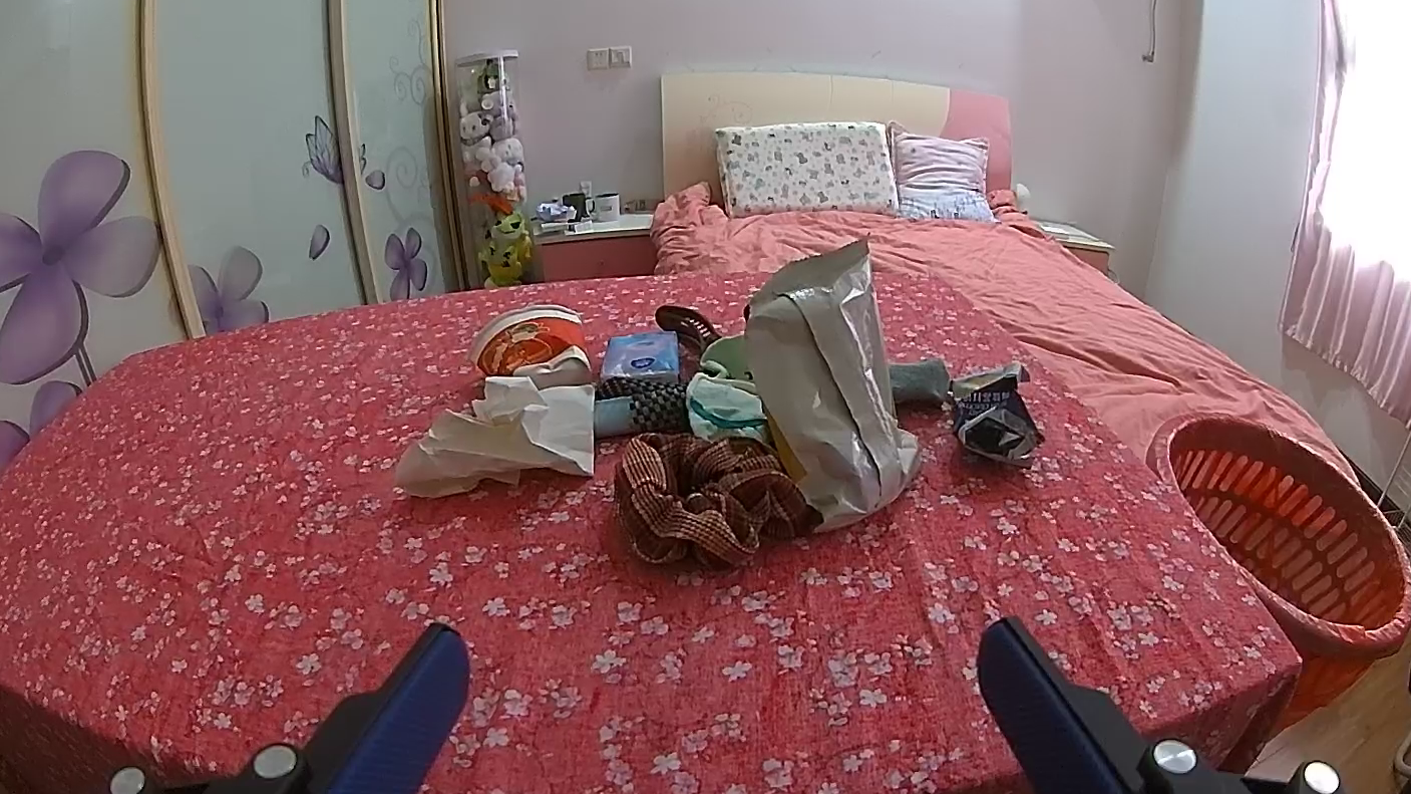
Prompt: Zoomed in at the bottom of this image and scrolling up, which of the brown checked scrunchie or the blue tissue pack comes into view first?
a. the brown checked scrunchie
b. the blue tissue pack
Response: a. the brown checked scrunchie

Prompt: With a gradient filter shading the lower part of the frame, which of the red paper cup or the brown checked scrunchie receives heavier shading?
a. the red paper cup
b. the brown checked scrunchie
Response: b. the brown checked scrunchie

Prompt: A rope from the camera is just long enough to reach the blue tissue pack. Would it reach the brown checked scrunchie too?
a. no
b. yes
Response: b. yes

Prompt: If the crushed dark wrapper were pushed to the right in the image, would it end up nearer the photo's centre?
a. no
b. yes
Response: a. no

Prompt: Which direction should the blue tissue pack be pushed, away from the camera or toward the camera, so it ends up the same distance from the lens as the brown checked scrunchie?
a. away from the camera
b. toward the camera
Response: b. toward the camera

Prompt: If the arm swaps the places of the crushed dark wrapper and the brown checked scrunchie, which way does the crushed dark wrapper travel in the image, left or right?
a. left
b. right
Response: a. left

